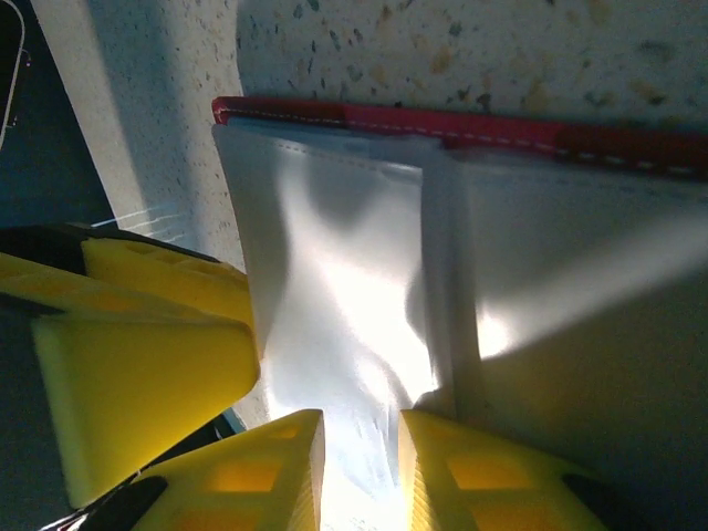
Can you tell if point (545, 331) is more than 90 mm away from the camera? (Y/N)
N
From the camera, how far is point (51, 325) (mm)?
Point (51, 325) has a depth from the camera of 70 mm.
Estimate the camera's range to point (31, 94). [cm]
From the lens, point (31, 94) is about 51.2 cm away.
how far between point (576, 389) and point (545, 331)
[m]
The segment joining point (576, 389) and point (545, 331) has a length of 0.010 m.
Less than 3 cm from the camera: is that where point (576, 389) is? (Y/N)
N
